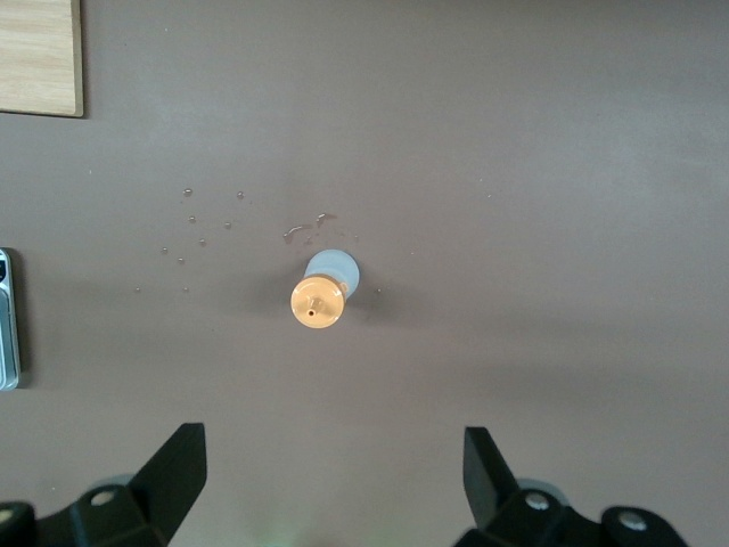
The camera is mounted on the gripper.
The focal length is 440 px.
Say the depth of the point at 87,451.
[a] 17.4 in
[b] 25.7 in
b

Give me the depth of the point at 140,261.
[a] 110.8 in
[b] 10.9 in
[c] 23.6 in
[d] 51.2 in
c

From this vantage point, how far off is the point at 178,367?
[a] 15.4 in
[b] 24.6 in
b

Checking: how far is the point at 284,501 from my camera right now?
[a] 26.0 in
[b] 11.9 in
a

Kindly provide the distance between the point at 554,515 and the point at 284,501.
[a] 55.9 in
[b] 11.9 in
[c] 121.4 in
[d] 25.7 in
d

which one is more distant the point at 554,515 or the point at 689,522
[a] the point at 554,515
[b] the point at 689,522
b

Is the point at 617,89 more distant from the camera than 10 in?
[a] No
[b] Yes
b

